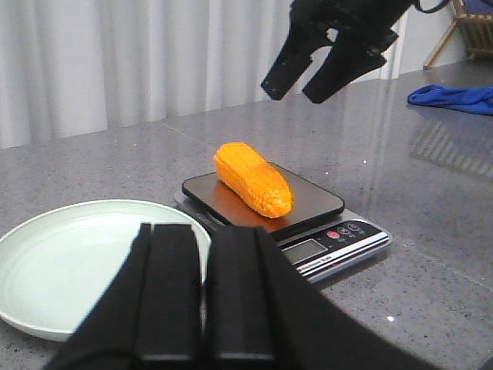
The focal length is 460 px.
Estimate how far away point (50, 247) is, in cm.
45.3
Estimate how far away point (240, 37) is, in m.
0.954
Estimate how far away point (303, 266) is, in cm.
40.9
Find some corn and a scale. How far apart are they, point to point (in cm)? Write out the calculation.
Corn: pixel (244, 171), depth ≈ 48.1 cm
Scale: pixel (323, 238), depth ≈ 45.0 cm
Difference across the image ≈ 9.8 cm
Depth difference = 48.1 - 45.0 = 3.1 cm
Distance = √(difference across the image² + depth difference²) = √(9.8² + 3.1²) = 10.3 cm
